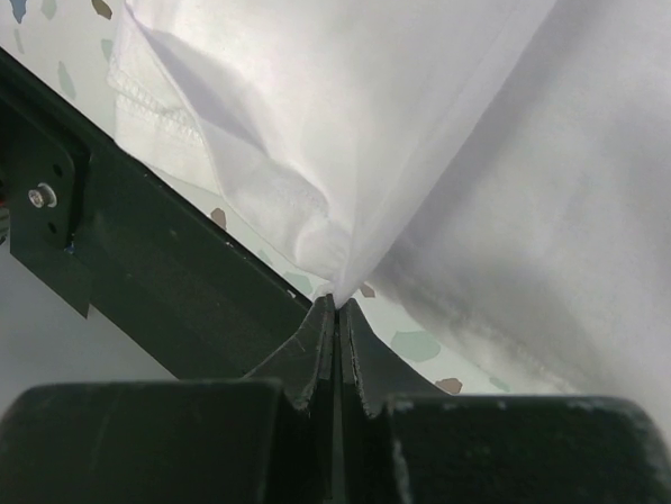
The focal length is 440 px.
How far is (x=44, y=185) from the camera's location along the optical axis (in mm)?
224

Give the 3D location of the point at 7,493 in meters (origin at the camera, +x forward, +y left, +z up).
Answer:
(0.029, 0.022, -0.016)

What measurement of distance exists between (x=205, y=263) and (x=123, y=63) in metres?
0.090

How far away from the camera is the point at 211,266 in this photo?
0.679 ft

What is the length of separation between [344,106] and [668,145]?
9.3cm

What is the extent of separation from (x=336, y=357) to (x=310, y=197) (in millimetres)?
84

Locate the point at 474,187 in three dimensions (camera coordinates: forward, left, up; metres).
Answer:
(0.139, -0.044, 0.020)

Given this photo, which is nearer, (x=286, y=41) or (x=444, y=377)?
(x=286, y=41)

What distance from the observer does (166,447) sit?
1.21 inches

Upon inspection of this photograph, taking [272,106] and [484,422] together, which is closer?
[484,422]

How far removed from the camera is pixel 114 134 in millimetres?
202

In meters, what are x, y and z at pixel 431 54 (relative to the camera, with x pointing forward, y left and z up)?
(0.128, -0.028, 0.058)

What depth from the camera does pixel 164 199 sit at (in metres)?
0.203

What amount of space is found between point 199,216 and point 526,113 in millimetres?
140

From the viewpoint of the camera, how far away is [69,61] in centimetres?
19.5

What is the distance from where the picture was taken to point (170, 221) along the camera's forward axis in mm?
208

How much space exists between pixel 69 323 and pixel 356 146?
0.809ft

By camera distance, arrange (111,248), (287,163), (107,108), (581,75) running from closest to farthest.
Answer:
(581,75) < (287,163) < (107,108) < (111,248)

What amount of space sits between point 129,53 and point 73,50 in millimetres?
36

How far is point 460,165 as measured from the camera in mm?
138

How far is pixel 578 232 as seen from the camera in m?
0.131

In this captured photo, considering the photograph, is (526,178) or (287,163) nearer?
(526,178)

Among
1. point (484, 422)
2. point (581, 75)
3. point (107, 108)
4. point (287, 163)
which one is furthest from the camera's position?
point (107, 108)
